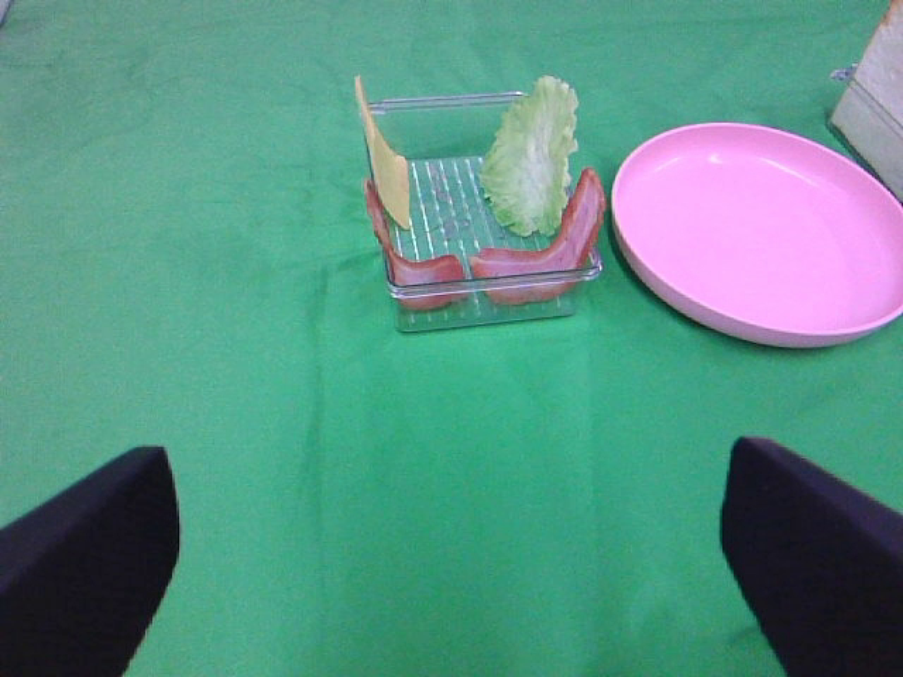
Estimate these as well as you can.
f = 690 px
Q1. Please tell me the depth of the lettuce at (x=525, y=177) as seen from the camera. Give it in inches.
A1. 19.4in

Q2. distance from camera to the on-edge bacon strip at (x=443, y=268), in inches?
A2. 17.3in

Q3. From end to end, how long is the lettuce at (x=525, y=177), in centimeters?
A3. 10.9cm

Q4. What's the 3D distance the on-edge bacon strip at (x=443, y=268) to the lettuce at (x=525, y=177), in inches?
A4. 4.1in

